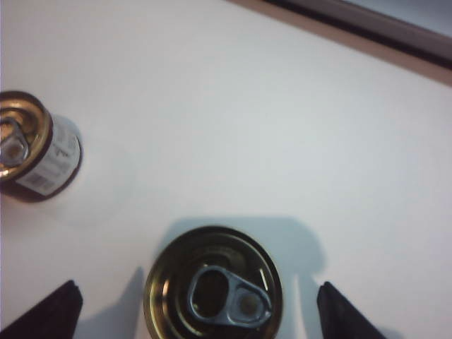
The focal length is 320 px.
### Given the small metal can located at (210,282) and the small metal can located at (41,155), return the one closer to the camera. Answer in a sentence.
In this photo, of the small metal can located at (210,282) and the small metal can located at (41,155), the one closer to the camera is the small metal can located at (210,282).

